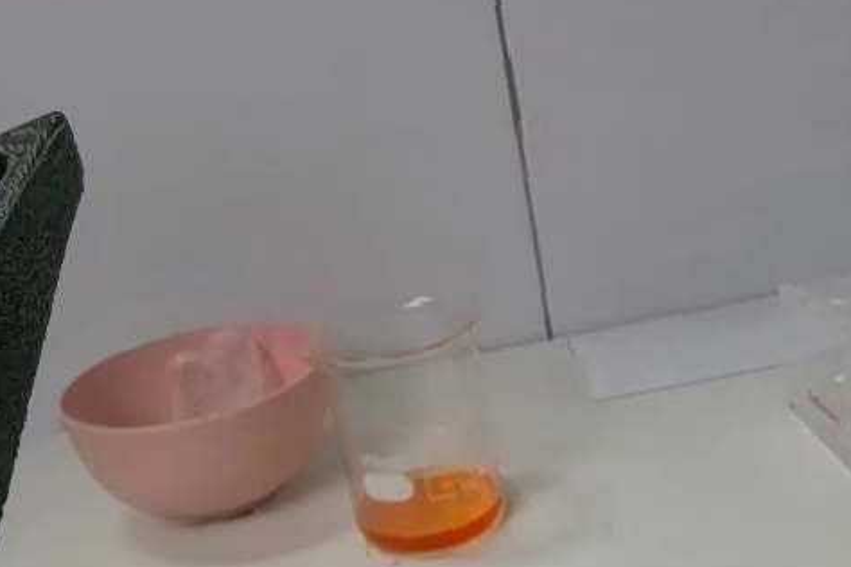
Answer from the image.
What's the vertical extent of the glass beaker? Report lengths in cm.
9.6
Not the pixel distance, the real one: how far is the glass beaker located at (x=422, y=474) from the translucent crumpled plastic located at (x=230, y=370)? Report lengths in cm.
20.2
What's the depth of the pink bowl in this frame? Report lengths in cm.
64.3
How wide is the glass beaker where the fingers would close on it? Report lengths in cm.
6.6
